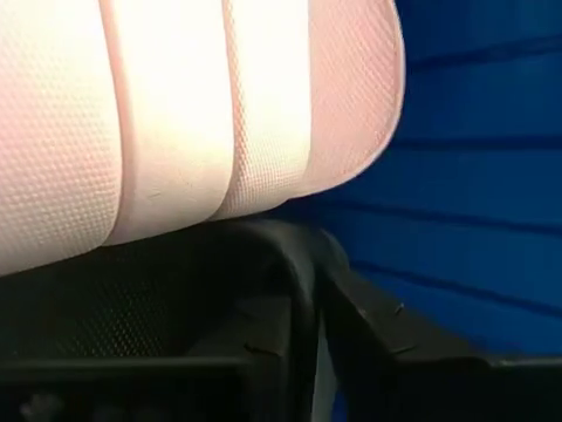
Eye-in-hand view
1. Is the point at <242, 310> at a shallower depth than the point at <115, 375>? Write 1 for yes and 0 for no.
0
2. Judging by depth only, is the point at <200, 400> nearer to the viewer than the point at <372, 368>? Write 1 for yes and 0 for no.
1
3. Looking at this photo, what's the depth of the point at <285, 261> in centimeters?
Close to 9.9 cm.
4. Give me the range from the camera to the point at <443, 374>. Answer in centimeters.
4.6 cm, roughly.
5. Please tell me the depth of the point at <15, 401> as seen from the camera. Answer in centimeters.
It's 3.4 cm away.
